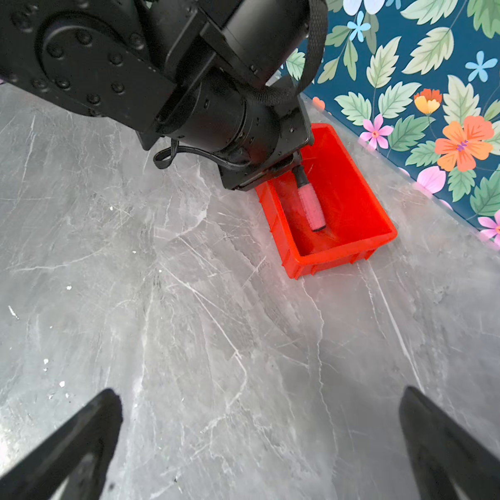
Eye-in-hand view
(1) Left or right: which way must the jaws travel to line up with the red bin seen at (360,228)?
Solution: right
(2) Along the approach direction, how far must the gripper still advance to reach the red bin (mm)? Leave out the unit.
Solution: 287
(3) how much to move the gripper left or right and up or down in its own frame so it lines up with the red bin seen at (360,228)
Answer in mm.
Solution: right 150, down 61
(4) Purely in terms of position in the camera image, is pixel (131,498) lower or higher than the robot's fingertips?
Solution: lower
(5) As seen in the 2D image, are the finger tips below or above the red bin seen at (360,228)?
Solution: below
